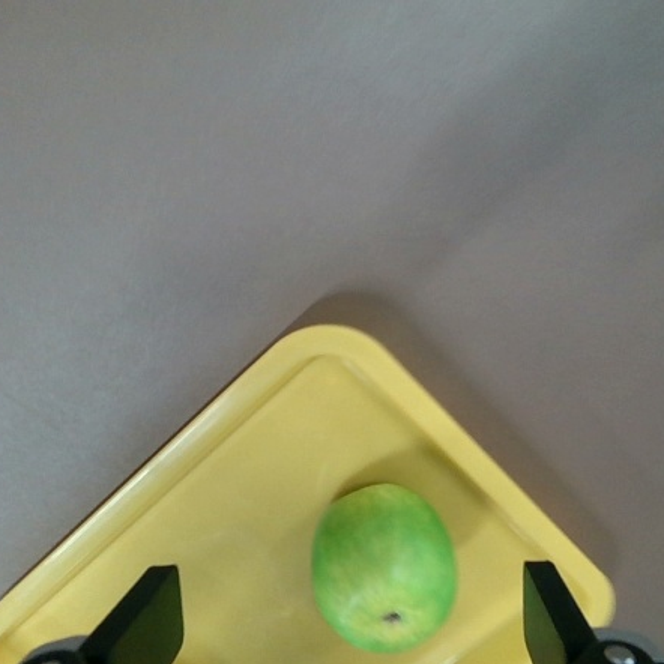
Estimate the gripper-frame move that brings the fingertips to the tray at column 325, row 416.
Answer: 0.9 in left, 0.4 in up, 6.4 in forward
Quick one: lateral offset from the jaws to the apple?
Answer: 0.3 in right
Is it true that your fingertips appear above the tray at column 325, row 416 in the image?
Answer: no
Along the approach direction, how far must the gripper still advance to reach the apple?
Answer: 4.5 in
